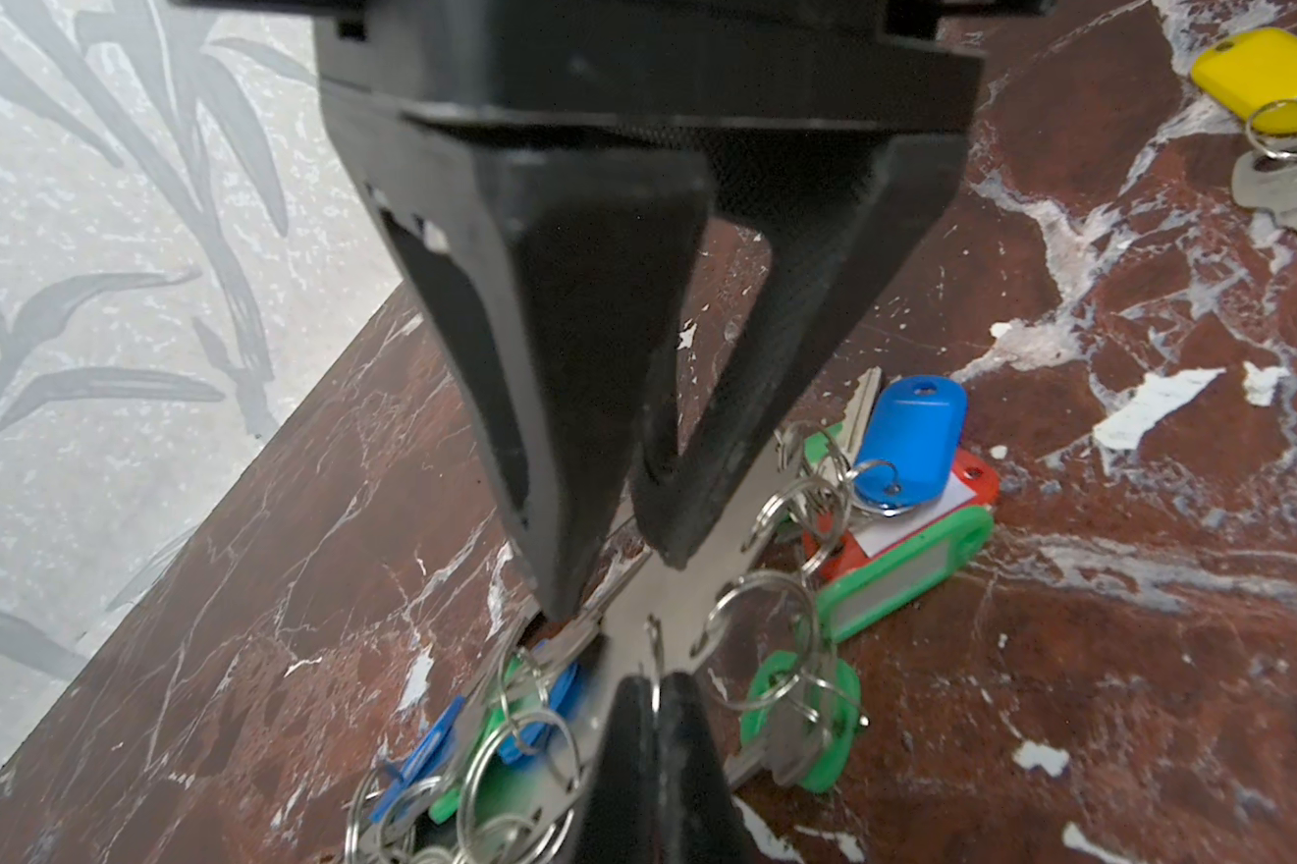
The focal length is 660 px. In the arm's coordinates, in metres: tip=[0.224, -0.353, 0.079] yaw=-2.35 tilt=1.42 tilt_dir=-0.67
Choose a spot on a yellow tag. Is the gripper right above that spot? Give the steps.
Yellow tag: pixel (1261, 67)
Where the gripper would land: (860, 862)
Offset right in the picture: about 0.160 m
Offset up in the picture: about 0.138 m
Picture right, in the arm's axes = (cos(yaw), sin(yaw)) = (cos(-2.35), sin(-2.35)) = (-0.703, -0.711)
Picture up, in the arm's axes = (-sin(yaw), cos(yaw)) = (0.711, -0.703)
Move = offset right * picture right + offset up * picture up = 0.160 * (-0.703, -0.711) + 0.138 * (0.711, -0.703) = (-0.014, -0.211) m
New position = tip + move = (0.224, -0.353) + (-0.014, -0.211) = (0.210, -0.564) m
Length of the move = sqrt((-0.014)^2 + (-0.211)^2) = 0.211 m
Lined up (within 0.02 m)? 0.211 >= 0.02, so no
